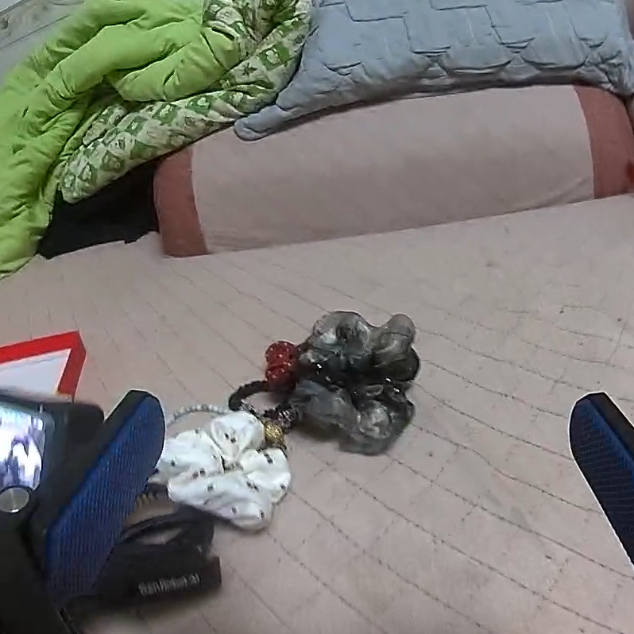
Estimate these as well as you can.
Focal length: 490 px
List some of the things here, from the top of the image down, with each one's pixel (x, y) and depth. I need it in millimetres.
1. red bead hair tie: [280, 357]; 406 mm
2. black mesh scrunchie: [355, 376]; 346 mm
3. white cloth: [221, 468]; 258 mm

